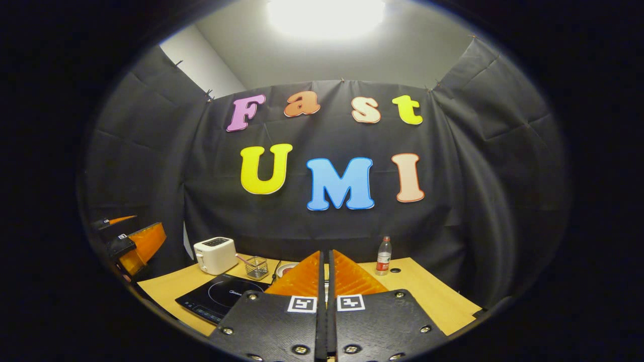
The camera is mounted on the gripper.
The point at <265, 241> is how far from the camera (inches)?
32.5 inches.
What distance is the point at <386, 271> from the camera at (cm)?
60.1 centimetres or so.
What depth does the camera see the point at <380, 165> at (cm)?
Depth: 85.1 centimetres.
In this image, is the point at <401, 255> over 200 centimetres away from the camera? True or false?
false
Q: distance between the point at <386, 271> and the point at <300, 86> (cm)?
roughly 143.0 centimetres
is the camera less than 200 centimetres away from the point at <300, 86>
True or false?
true
